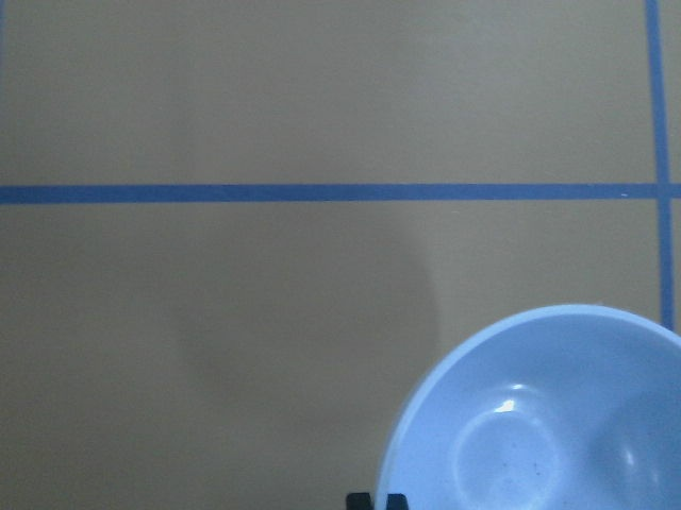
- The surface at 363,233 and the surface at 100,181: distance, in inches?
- 5.7 inches
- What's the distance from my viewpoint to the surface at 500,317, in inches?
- 11.6 inches
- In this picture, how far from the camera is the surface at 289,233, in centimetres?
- 27.8 centimetres
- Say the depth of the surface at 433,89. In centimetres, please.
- 29.3 centimetres
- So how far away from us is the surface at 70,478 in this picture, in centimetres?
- 25.6 centimetres
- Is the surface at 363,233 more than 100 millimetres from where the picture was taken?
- yes
